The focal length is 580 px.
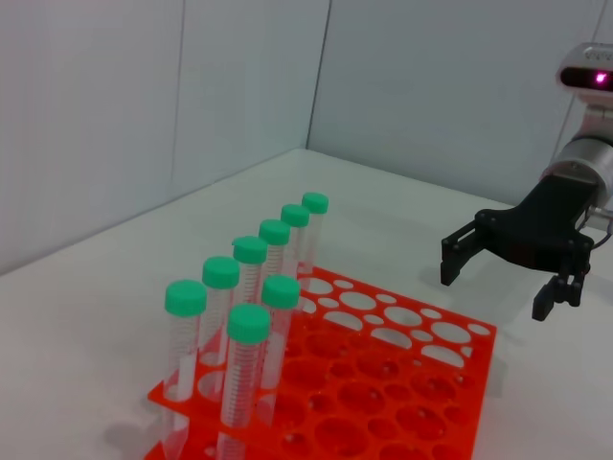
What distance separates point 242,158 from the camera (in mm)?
816

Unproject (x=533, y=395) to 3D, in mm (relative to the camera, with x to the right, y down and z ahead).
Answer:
(185, 130, 469)

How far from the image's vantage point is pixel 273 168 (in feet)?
2.84

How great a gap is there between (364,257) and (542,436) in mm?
271

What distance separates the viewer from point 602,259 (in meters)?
0.77

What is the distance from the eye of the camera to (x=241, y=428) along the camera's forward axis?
1.007 ft

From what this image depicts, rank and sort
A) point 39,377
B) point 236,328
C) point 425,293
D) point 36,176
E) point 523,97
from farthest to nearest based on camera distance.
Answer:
point 523,97, point 425,293, point 36,176, point 39,377, point 236,328

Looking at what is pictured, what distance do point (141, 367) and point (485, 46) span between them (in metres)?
0.69

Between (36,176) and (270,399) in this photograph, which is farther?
(36,176)

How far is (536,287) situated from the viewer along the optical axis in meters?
0.65

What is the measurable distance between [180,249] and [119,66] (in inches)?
7.20

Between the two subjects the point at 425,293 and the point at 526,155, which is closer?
the point at 425,293

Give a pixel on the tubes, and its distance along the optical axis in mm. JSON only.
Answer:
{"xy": [247, 375], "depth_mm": 294}

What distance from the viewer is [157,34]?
581mm

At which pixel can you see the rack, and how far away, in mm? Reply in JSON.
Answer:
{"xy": [484, 335], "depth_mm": 429}

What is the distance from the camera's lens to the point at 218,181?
0.78 metres

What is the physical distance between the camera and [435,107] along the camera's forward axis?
2.986 ft

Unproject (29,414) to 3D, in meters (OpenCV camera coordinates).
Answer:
(-0.166, 0.112, 0.361)

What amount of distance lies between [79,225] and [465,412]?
0.40 metres
